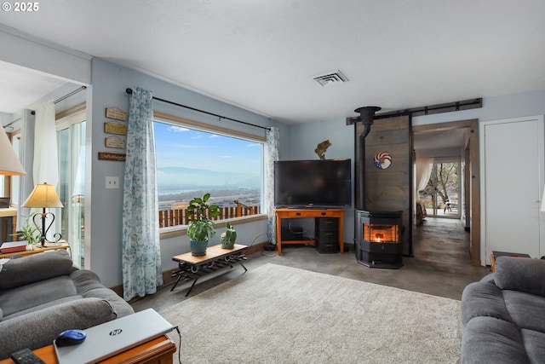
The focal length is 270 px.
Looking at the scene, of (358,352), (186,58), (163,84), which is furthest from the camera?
(163,84)

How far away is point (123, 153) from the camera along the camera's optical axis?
2906 mm

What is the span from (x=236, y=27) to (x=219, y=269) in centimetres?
287

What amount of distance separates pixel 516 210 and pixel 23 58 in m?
5.82

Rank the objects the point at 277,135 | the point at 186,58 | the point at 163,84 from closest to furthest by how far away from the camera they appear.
1. the point at 186,58
2. the point at 163,84
3. the point at 277,135

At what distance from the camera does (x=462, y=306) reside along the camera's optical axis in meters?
1.76

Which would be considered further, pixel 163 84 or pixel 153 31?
pixel 163 84

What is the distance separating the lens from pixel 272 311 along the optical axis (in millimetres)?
2512

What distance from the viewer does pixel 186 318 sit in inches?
94.3

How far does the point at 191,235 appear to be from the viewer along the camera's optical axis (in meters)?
3.24

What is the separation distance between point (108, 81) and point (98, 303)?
2452mm

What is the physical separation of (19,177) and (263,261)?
3992 mm

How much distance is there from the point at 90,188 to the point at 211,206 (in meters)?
1.30

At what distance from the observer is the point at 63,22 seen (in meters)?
2.09

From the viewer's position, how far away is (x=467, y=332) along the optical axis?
1.43 meters

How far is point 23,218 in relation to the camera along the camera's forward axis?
399 centimetres

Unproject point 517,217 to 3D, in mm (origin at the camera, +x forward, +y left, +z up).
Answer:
(3734, -3372, -493)

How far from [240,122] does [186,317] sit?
3.02 meters

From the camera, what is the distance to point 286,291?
2963mm

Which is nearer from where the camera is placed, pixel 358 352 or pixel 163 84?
pixel 358 352

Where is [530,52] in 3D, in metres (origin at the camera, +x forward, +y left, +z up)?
(2.55, -2.43, 1.22)

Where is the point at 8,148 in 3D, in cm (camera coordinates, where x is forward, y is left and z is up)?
(119, 116, 15)
